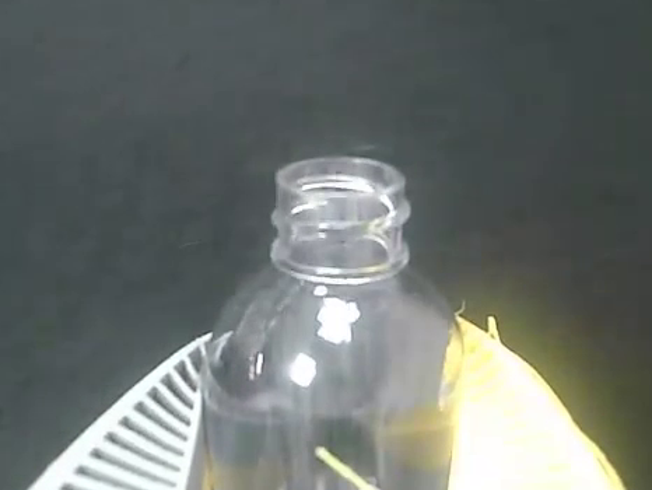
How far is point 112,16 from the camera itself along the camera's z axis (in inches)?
12.95

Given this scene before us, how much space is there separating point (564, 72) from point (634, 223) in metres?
0.087

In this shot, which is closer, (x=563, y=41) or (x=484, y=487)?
(x=484, y=487)

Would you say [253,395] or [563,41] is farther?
[563,41]

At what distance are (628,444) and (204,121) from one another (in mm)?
228

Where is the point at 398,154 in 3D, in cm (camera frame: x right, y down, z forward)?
(3.4, -4.2, 29.8)

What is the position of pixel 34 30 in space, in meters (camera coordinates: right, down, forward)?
(-0.147, -0.108, 0.323)

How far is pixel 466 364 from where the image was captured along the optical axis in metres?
0.106

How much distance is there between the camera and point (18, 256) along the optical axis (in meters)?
0.270

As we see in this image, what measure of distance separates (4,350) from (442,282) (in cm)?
17.9

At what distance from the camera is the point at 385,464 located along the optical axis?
9.3 cm

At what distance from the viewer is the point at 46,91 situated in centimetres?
30.7

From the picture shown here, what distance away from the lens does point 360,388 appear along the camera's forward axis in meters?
0.094

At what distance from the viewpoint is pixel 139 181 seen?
28.8cm

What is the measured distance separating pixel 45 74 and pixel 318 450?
28.0 centimetres

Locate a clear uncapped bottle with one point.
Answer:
(340, 216)

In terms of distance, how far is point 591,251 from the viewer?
0.918ft
